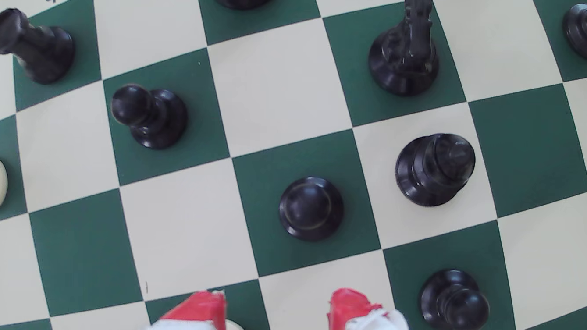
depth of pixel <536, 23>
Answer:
roughly 160 millimeters
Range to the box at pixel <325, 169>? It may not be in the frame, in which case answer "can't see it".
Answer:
can't see it
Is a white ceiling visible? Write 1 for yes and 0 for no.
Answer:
0
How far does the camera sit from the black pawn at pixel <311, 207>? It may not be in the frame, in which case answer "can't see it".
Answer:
roughly 131 millimeters
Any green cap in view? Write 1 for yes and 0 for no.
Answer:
0
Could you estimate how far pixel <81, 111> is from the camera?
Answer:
roughly 169 millimeters
